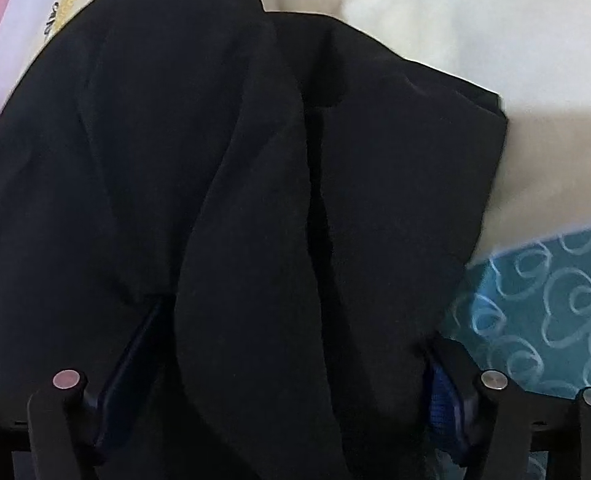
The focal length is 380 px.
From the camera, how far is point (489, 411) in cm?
6.9

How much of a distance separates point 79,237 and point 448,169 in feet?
0.43

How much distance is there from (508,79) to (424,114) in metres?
0.03

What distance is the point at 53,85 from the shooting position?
0.440ft

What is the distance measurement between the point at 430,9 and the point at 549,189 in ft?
0.27

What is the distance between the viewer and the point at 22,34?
2.250ft

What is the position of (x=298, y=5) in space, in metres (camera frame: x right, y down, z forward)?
(0.003, -0.121, 0.169)

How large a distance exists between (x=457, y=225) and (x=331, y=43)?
0.266 feet

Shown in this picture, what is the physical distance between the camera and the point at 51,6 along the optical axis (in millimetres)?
640

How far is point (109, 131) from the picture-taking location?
4.69 inches

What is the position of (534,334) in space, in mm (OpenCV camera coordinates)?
(66, 27, 88)

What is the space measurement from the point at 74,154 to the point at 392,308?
0.13 meters

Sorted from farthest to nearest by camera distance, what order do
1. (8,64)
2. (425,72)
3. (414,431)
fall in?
1. (8,64)
2. (425,72)
3. (414,431)

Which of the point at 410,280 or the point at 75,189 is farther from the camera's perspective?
the point at 75,189

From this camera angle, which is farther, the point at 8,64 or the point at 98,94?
the point at 8,64

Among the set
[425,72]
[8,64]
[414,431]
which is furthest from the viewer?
[8,64]

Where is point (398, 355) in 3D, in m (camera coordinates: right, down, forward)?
(0.027, 0.031, 0.095)

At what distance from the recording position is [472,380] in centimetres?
7.7

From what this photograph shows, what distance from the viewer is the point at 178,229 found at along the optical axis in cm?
11.1

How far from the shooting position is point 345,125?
0.11m

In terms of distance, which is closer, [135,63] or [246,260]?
[246,260]

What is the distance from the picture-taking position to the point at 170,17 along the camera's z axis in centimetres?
11.0

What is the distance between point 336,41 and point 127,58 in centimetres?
7.8
